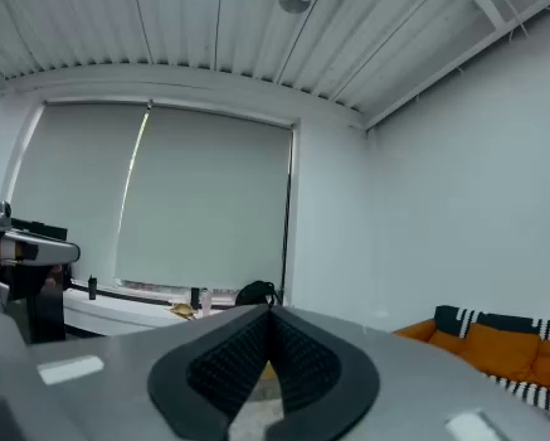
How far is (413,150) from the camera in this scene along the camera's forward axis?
1649 mm

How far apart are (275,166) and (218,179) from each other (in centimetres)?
64.4

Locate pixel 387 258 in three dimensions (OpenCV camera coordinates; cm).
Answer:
(124.1, 43.1, 192.1)

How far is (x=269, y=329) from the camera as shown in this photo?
105 millimetres

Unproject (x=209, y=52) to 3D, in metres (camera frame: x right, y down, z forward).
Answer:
(-0.647, -1.669, 1.446)

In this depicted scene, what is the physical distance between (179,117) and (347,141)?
2.00m

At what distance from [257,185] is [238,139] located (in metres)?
0.57

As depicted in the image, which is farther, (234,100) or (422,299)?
(234,100)

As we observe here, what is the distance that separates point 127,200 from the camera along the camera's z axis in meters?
1.60

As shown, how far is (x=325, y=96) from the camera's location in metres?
2.02

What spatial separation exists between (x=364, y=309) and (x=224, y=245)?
172.3cm

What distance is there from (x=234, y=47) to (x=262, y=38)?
0.947 feet

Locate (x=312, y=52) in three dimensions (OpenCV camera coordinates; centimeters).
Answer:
(36.2, -157.5, 140.8)

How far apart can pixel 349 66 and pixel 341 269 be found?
210.4 centimetres

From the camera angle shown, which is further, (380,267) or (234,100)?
(380,267)

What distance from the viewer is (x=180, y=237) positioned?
5.683 feet

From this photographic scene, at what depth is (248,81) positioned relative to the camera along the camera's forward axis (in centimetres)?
179.0

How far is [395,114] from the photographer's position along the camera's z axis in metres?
1.85

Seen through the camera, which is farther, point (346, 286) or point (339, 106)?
point (339, 106)

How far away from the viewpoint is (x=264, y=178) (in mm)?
2035

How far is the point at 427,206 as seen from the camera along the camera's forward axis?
150.6 centimetres
